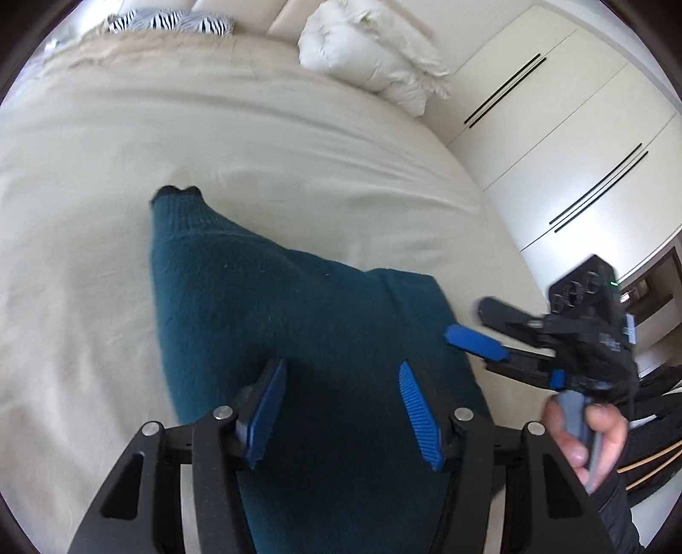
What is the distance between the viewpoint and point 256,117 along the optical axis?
319mm

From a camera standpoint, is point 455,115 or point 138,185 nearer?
point 138,185

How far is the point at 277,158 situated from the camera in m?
0.28

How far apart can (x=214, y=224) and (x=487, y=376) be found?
350 mm

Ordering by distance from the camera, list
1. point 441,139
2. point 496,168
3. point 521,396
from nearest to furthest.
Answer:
point 521,396 → point 496,168 → point 441,139

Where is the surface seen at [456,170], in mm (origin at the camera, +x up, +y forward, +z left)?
(474, 853, -442)

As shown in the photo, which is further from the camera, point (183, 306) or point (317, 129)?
point (317, 129)

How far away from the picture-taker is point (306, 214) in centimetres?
25.7

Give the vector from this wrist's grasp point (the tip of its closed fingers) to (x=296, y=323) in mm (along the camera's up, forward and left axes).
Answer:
(18, 17, 25)

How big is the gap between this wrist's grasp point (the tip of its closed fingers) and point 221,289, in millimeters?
74

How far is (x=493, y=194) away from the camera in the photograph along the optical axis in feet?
5.03

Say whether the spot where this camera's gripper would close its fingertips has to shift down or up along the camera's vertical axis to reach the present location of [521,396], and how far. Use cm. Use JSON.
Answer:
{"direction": "down", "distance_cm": 13.4}

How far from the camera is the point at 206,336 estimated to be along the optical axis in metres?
0.12

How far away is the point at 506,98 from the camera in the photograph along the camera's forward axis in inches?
48.49

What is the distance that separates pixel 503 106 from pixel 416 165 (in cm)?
164.0

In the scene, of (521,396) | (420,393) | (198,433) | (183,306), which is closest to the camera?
(198,433)

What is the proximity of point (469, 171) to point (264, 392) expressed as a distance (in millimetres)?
2102

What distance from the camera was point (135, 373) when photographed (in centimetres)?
10.9

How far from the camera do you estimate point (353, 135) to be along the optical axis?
1.523ft

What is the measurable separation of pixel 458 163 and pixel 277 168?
1.04 meters

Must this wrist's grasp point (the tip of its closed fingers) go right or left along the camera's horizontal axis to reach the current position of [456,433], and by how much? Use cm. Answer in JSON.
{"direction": "right", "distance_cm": 3.7}

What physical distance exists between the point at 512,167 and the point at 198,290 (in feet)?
6.47

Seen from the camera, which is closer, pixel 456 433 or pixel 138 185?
pixel 456 433

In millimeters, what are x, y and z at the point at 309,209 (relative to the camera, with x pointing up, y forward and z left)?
(90, 265, 34)

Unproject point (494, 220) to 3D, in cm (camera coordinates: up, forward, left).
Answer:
(26.8, 80.2, -55.6)

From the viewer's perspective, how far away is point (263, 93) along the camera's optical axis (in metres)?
0.39

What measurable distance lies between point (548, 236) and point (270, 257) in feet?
5.81
